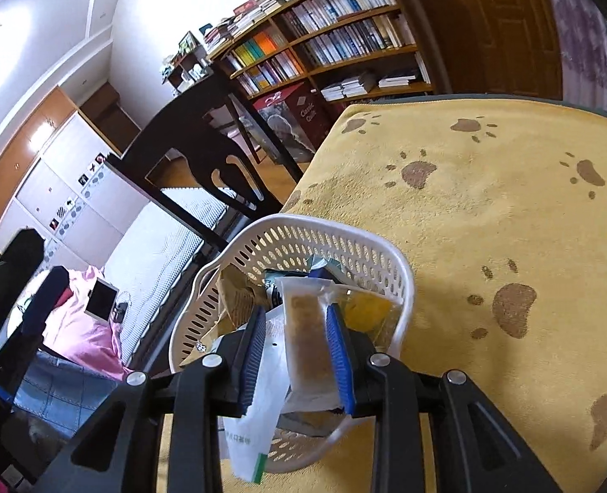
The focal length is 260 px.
The z-distance from the camera to the point at (x=364, y=341) is 93 millimeters.
The point at (x=364, y=341) and the point at (x=99, y=119) are 5715 millimeters apart.
In the real scene, the point at (x=507, y=325) and the point at (x=98, y=218) are separated by 3988 millimeters, point to point.
The photo places the point at (x=314, y=350) at a depth of 126 millimeters.
The point at (x=98, y=218) has a depth from the camera of 2723 millimeters.
From the lens, the point at (x=159, y=46) is about 1979 millimeters away.
